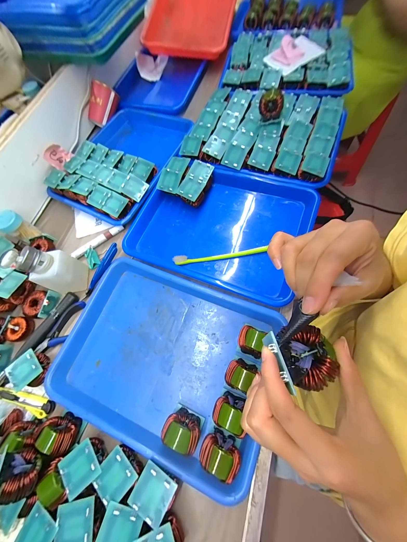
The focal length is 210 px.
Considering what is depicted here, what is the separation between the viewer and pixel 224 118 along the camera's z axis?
47.7 centimetres

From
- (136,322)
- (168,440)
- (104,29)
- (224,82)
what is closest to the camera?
(168,440)

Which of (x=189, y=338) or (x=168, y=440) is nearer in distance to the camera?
(x=168, y=440)

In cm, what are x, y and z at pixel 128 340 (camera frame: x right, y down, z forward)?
(-12.9, 12.0, 35.6)

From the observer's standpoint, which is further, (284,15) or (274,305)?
(284,15)

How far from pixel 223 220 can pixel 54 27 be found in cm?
55.2

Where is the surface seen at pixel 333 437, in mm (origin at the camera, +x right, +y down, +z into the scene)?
(82, 106, 131)

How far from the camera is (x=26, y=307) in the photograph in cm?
38.6

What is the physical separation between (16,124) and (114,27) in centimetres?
31.0

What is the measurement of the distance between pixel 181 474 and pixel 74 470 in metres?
0.14

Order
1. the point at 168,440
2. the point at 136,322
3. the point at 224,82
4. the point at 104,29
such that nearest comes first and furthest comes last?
the point at 168,440 → the point at 136,322 → the point at 104,29 → the point at 224,82

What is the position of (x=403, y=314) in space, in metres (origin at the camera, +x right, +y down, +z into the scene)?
(0.215, 0.047, 0.221)

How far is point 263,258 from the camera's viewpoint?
15.07 inches

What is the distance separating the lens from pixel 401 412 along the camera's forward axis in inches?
7.69

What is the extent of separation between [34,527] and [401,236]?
59.3 centimetres

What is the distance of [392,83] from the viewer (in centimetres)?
76.8

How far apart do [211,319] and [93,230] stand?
1.110 feet

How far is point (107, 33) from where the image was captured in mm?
454

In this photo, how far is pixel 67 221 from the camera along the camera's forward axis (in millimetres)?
487

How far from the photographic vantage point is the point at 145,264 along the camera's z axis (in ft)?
1.22

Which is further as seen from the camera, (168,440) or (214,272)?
(214,272)

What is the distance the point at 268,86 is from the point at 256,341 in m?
0.62

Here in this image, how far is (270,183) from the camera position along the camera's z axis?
0.42 meters
